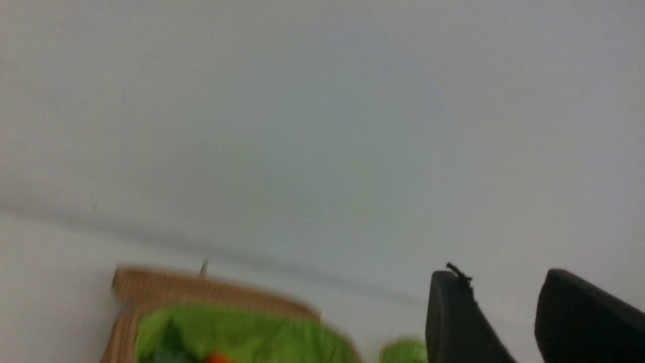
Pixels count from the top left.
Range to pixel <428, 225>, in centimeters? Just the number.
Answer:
87.3
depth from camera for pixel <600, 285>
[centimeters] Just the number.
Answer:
102.4
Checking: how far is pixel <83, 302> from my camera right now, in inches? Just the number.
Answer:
23.2
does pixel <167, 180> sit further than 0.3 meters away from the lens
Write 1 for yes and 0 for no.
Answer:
1
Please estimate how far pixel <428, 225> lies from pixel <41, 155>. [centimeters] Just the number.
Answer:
66.2
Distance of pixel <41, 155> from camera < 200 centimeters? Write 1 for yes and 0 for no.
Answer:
1
